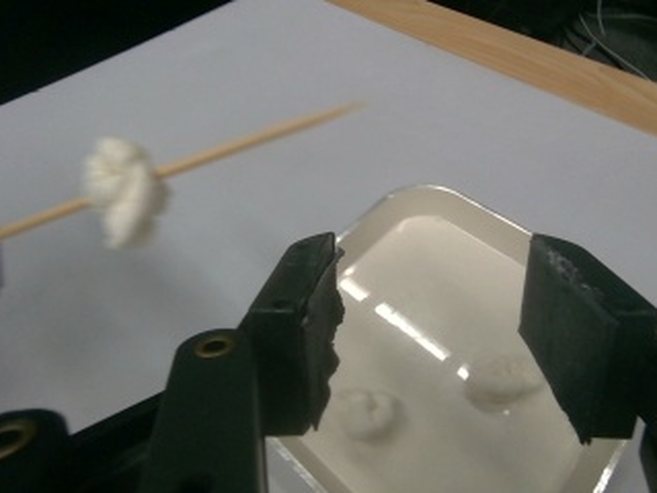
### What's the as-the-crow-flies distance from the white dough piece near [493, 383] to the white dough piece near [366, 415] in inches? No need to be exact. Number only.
2

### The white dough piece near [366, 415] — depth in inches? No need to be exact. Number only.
7

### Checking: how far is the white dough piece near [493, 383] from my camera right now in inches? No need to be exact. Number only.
8

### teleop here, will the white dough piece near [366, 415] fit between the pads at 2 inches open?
Yep

